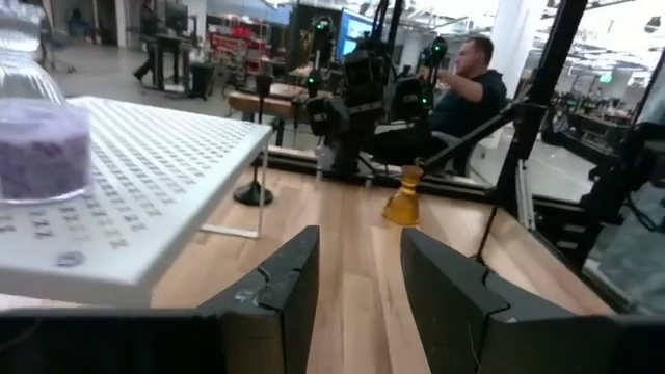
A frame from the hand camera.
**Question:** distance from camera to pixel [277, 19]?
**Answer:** 3.584 metres, roughly.

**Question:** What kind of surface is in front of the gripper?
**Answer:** A light wooden tabletop

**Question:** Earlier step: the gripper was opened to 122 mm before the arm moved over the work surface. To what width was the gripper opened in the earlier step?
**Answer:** The gripper was opened to 122 mm.

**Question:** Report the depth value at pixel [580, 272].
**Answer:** About 0.571 metres.

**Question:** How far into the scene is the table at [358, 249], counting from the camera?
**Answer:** Estimated at 0.450 metres.

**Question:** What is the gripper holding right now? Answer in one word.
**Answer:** Nothing

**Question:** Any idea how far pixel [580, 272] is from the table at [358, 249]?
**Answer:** Approximately 0.412 metres.

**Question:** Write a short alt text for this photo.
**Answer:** An open black gripper faces a wooden tabletop with an amber vase and a white perforated rack, with a man seated in the background.

